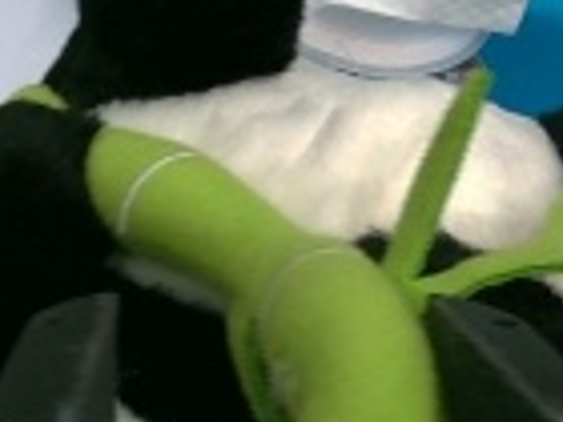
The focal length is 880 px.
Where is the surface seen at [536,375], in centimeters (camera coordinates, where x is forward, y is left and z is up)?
(7.8, -2.2, -1.5)

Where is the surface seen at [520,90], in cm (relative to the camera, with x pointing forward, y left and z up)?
(28.1, -7.2, 3.6)

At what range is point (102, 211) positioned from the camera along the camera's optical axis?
0.140 meters

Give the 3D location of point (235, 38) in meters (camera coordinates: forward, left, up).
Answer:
(0.170, 0.009, 0.032)

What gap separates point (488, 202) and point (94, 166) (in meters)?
0.066

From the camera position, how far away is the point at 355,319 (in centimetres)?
9.1

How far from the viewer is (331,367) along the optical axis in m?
0.087

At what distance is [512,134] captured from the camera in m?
0.167

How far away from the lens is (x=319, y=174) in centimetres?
15.2

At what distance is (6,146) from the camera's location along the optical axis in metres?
0.145

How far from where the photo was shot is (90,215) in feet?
0.466

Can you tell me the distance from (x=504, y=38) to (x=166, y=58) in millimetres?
135

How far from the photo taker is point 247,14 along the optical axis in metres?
0.169

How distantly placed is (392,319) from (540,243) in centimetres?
5.9

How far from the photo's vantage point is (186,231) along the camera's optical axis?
0.430ft
